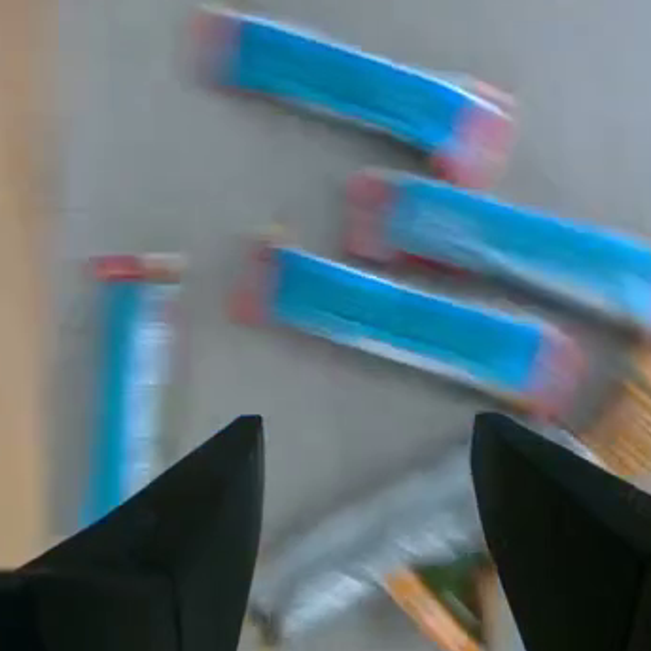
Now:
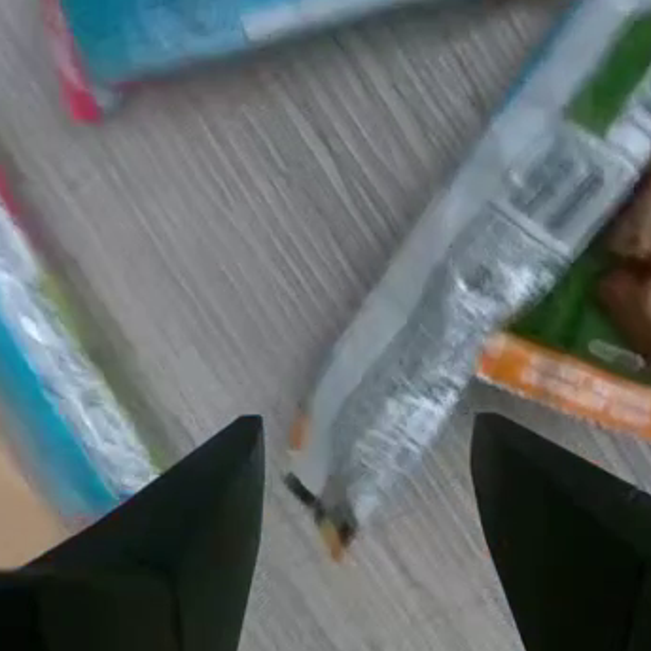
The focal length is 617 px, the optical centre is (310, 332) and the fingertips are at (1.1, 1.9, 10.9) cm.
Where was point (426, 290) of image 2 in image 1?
[382, 520]
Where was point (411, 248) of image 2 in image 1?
[384, 495]
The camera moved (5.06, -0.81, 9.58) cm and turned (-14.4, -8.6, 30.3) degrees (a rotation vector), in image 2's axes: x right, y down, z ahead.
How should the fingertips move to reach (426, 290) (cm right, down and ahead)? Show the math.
In image 1: (382, 520)
Lens distortion: small
With the camera's turn undone = (382, 520) rotated by (14.4, 8.6, -30.3) degrees = (517, 284)
Shift in x = 517 - 426 = 91 px
Pixels from centre = 517 - 310 = 207 px
Depth = (focal length · move right - pixels from centre · move ahead) / shift = (617 · 5.06 - 207 · 9.58) / 91 = (3122.02 - 1983.06) / 91 = 1138.96 / 91 = 12.5 cm
Right of the camera = (x - centre x) · depth / focal length = (426 - 310) · 12.5 / 617 = 2.4 cm
Down from the camera = (y - centre y) · depth / focal length = (290 - 332) · 12.5 / 617 = -0.9 cm
From the fingertips = (right, down, depth) - fingertips = (2.4, -0.9, 12.5) - (1.1, 1.9, 10.9) = (1.3, -2.8, 1.6) cm
Would the fingertips close on that exact spot? no
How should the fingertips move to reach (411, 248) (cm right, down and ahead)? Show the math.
In image 1: (384, 495)
Lens distortion: small
With the camera's turn undone = (384, 495) rotated by (14.4, 8.6, -30.3) degrees = (507, 262)
Shift in x = 507 - 411 = 96 px
Pixels from centre = 507 - 310 = 197 px
Depth = (focal length · move right - pixels from centre · move ahead) / shift = (617 · 5.06 - 197 · 9.58) / 96 = (3122.02 - 1887.26) / 96 = 1234.76 / 96 = 12.9 cm
Right of the camera = (x - centre x) · depth / focal length = (411 - 310) · 12.9 / 617 = 2.1 cm
Down from the camera = (y - centre y) · depth / focal length = (248 - 332) · 12.9 / 617 = -1.8 cm
From the fingertips = (right, down, depth) - fingertips = (2.1, -1.8, 12.9) - (1.1, 1.9, 10.9) = (1.0, -3.7, 2.0) cm
Would the fingertips close on that exact spot? no
